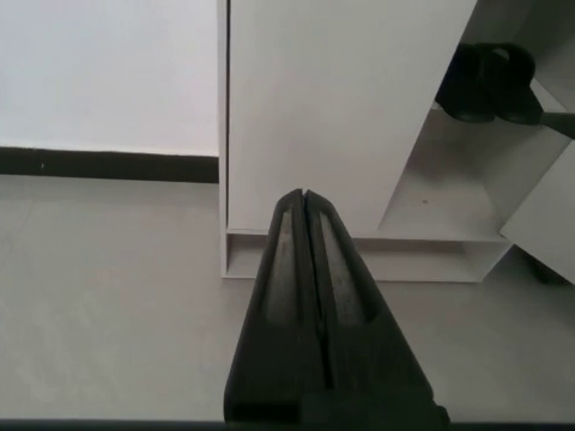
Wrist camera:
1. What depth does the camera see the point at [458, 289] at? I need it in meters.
0.715 meters.
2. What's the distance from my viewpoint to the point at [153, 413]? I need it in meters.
0.508 meters.
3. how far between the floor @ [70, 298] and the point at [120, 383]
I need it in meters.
0.166 meters.
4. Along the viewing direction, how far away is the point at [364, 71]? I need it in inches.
15.9 inches.
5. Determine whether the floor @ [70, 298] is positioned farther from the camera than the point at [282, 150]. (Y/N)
Y.
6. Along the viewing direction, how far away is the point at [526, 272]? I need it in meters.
0.755 meters.
